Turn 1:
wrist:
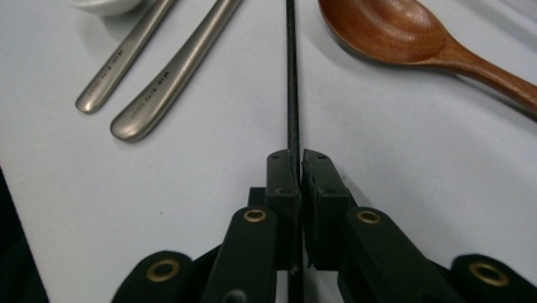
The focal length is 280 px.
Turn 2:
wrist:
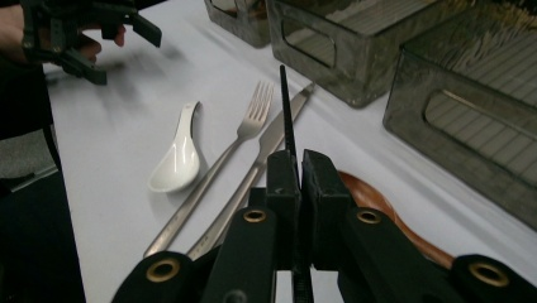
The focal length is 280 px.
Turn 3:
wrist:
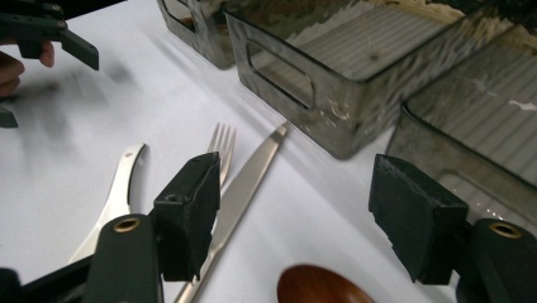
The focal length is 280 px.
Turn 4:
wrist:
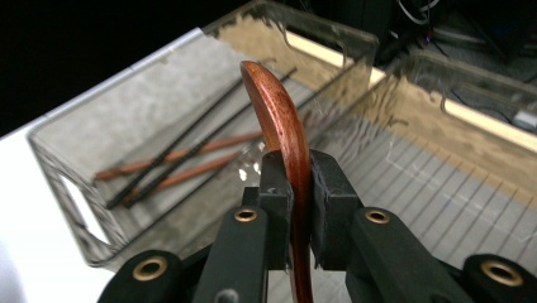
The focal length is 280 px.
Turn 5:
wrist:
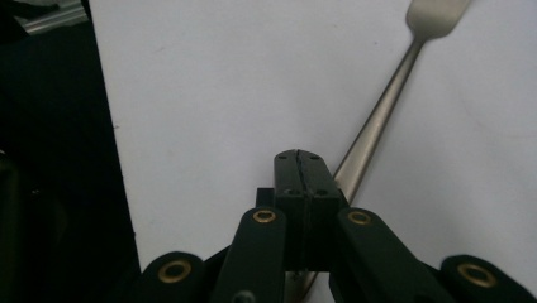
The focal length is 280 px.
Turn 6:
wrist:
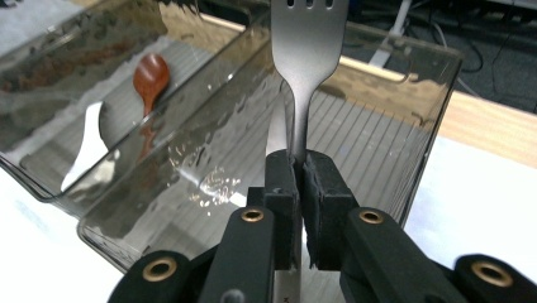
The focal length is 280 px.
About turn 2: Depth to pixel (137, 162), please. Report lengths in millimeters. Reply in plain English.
The camera's distance to pixel (137, 162) comes out to 265 millimeters.

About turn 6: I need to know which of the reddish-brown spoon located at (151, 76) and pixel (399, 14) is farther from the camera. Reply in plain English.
Seen from the camera, of the reddish-brown spoon located at (151, 76) and pixel (399, 14) the further one is pixel (399, 14).

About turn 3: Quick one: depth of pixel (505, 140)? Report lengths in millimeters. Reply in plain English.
The z-distance from the camera to pixel (505, 140) is 209 millimeters.

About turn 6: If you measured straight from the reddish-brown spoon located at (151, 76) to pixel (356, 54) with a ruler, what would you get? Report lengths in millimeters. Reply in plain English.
The actual distance between the reddish-brown spoon located at (151, 76) and pixel (356, 54) is close to 223 millimeters.

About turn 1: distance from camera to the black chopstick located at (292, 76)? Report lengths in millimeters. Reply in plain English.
The black chopstick located at (292, 76) has a depth from the camera of 133 millimeters.

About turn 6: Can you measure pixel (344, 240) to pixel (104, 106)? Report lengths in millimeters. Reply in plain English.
Pixel (104, 106) lies at a distance from pixel (344, 240) of about 326 millimeters.

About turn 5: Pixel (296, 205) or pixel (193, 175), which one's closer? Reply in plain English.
Of pixel (296, 205) and pixel (193, 175), the one nearer the lens is pixel (296, 205).

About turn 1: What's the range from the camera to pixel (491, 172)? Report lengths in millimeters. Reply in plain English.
In camera coordinates, pixel (491, 172) has a depth of 109 millimeters.

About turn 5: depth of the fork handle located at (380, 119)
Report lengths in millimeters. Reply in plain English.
The camera is separated from the fork handle located at (380, 119) by 117 millimeters.

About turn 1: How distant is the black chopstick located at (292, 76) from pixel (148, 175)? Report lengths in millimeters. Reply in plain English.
Between pixel (148, 175) and the black chopstick located at (292, 76), the distance is 81 millimeters.

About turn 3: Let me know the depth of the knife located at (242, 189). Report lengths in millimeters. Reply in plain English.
The photo places the knife located at (242, 189) at a depth of 202 millimeters.

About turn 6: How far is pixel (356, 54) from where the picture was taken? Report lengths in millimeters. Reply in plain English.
Pixel (356, 54) is at a depth of 265 millimeters.

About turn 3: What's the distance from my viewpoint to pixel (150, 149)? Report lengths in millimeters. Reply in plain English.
The z-distance from the camera to pixel (150, 149) is 244 millimeters.

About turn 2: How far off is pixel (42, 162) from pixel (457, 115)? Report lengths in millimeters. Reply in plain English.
Measured in 3D, the distance from pixel (457, 115) to pixel (42, 162) is 1589 millimeters.

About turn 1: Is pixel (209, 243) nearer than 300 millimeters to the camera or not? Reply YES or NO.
YES

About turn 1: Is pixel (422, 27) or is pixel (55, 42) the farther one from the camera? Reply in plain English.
Between pixel (55, 42) and pixel (422, 27), the one that lies farther from the camera is pixel (55, 42).

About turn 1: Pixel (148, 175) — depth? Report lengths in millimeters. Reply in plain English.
Pixel (148, 175) sits 121 millimeters from the camera.

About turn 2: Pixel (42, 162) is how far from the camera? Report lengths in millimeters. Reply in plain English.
Measured from the camera, pixel (42, 162) is 1264 millimeters away.

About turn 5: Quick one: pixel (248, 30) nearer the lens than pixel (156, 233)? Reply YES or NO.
NO

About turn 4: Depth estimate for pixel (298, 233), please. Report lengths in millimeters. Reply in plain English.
Seen from the camera, pixel (298, 233) lies at a depth of 88 millimeters.

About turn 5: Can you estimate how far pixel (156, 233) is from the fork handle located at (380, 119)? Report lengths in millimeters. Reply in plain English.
As the crow flies, the fork handle located at (380, 119) to pixel (156, 233) is 104 millimeters.

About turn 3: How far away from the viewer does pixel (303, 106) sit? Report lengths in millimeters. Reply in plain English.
The camera sees pixel (303, 106) at a depth of 214 millimeters.

